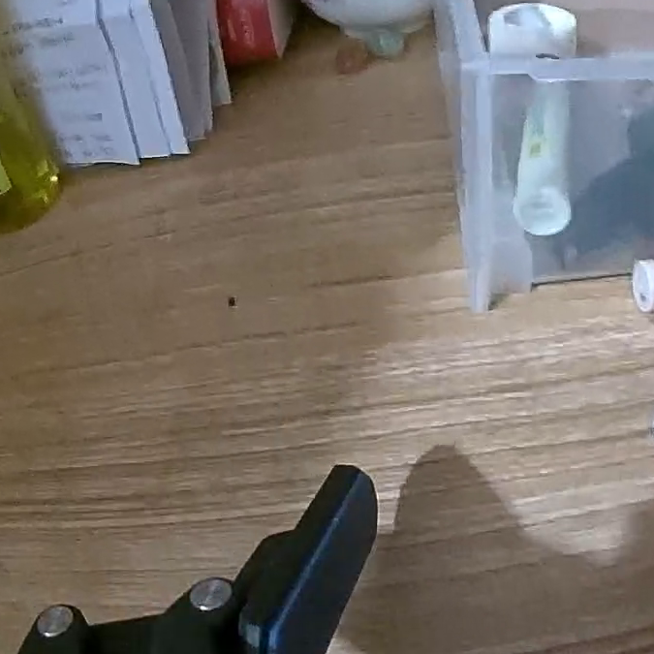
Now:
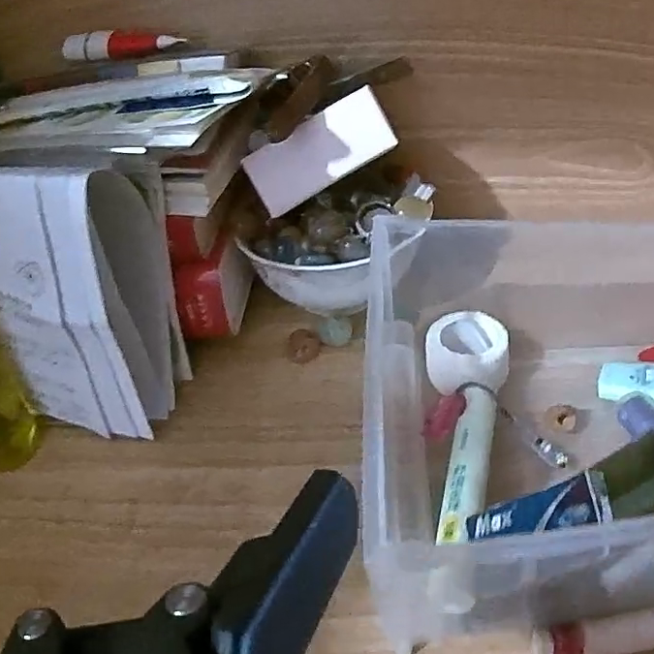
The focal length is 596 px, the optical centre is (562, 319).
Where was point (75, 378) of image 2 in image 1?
[104, 99]
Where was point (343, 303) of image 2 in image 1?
[396, 12]
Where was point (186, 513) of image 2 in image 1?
[223, 208]
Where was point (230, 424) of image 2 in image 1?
[274, 129]
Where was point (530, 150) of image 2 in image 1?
out of view
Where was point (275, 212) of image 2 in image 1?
out of view
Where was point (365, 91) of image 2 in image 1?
out of view
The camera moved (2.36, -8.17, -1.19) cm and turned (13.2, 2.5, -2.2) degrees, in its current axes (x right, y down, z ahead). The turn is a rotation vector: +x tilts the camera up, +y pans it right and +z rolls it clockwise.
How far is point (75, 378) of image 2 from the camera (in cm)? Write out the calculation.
Match in image 1: (104, 99)
Lens distortion: too large to triangulate
Depth: about 19.5 cm
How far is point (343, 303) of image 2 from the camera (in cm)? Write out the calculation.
Match in image 1: (396, 12)
Lens distortion: too large to triangulate
Depth: about 28.1 cm
